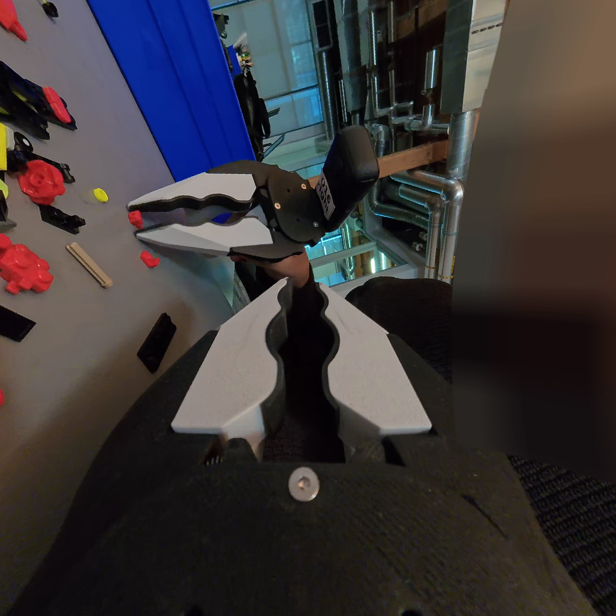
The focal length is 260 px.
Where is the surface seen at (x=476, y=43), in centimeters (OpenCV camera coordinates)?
(125.9, -196.9, 192.6)

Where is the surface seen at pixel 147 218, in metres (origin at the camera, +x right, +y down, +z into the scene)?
(-0.132, -0.074, 0.213)

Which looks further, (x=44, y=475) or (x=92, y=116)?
(x=92, y=116)

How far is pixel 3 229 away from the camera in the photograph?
94 mm

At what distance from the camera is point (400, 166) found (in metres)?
2.77

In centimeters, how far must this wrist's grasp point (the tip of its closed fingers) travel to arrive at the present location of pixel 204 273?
21.3

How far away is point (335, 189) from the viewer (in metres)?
0.22

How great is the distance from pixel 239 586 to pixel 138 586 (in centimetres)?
1.5

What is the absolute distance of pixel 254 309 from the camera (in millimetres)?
107

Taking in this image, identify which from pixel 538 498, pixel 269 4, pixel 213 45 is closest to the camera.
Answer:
pixel 538 498

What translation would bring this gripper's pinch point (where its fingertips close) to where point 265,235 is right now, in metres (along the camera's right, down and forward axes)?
(-0.038, -0.049, 0.075)

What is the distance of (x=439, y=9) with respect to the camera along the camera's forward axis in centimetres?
265.3

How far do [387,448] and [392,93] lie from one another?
474.2cm

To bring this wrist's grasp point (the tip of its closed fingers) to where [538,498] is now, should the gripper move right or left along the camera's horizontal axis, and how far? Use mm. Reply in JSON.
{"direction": "right", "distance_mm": 126}

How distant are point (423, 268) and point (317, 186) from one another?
329.7 centimetres

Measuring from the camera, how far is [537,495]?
0.14 meters

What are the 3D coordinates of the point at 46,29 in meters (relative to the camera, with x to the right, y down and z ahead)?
(-0.161, -0.171, 0.159)

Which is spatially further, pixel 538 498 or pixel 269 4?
pixel 269 4

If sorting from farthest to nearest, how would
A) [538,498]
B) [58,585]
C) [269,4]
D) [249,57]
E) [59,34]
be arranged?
1. [269,4]
2. [249,57]
3. [59,34]
4. [538,498]
5. [58,585]

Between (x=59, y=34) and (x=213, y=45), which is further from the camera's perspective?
(x=213, y=45)

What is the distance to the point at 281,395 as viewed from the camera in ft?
0.24

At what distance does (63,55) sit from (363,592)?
0.971 feet

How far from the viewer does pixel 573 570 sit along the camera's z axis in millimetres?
126

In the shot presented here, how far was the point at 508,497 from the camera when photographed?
0.05 m

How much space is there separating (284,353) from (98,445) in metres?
0.22

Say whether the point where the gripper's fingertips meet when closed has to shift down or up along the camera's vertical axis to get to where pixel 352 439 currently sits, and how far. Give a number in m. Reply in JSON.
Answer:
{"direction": "down", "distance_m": 0.051}

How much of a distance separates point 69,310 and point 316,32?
6.67 meters
